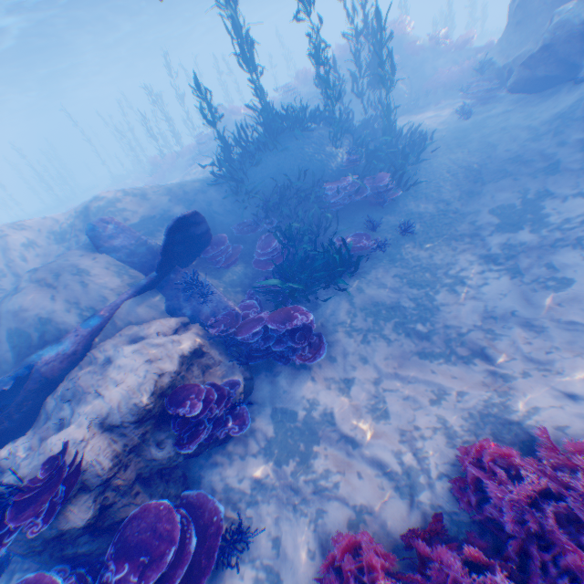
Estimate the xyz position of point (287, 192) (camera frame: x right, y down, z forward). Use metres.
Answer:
(-0.14, -3.43, 10.12)

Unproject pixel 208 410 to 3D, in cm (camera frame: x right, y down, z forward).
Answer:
(-152, 215, 530)

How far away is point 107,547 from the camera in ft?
14.8

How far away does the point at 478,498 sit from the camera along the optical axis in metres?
4.05

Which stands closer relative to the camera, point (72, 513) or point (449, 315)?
point (72, 513)

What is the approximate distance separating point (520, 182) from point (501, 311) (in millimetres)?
4032

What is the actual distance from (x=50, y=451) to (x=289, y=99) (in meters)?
21.2

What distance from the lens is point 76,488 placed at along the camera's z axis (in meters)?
4.23

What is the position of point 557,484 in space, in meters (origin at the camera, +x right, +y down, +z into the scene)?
(3.23, 2.34, 3.54)

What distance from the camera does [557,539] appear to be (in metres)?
3.20

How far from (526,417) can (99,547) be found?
696 centimetres

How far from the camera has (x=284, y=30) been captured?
249 feet

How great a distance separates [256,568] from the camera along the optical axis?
4465 millimetres

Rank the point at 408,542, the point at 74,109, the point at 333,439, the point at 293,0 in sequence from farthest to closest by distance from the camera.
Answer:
the point at 74,109 > the point at 293,0 > the point at 333,439 > the point at 408,542

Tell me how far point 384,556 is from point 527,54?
567 inches

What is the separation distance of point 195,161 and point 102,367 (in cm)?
1781

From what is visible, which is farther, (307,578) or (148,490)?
(148,490)

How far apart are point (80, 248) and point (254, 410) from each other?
655 cm

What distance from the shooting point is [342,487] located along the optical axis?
195 inches

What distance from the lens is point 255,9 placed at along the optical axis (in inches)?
1725

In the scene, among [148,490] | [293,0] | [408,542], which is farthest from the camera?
[293,0]

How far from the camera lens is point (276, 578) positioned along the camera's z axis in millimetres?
4320

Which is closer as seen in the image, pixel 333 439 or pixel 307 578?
pixel 307 578
